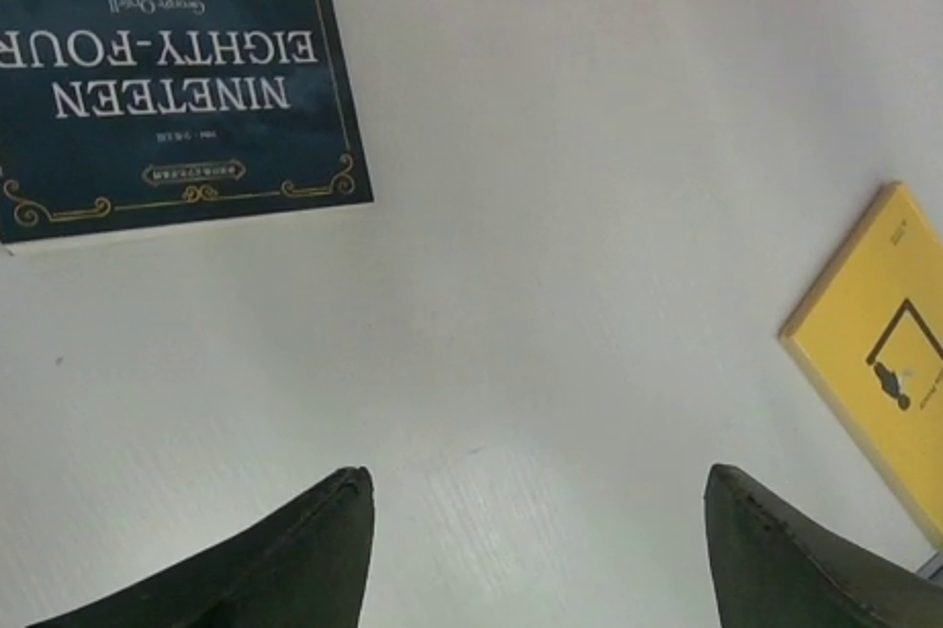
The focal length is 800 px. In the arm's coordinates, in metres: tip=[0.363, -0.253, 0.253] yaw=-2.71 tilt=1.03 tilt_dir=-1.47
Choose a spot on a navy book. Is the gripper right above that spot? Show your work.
Navy book: at (146, 37)
Going straight down, the gripper lands at: (291, 463)
Error right in the picture ≈ -0.066 m
Error up in the picture ≈ 0.167 m
Picture right, in the arm's axes = (cos(yaw), sin(yaw)) = (cos(-2.71), sin(-2.71)) = (-0.908, -0.418)
Picture up, in the arm's axes = (-sin(yaw), cos(yaw)) = (0.418, -0.908)
Move = error right × picture right + error up × picture up = -0.066 × (-0.908, -0.418) + 0.167 × (0.418, -0.908) = (0.130, -0.124) m
New position = tip + move = (0.363, -0.253) + (0.130, -0.124) = (0.493, -0.377) m
Length of the move = √(0.130² + (-0.124)²) = 0.180 m
Lined up (within 0.02 m)? 0.180 ≥ 0.02, so no
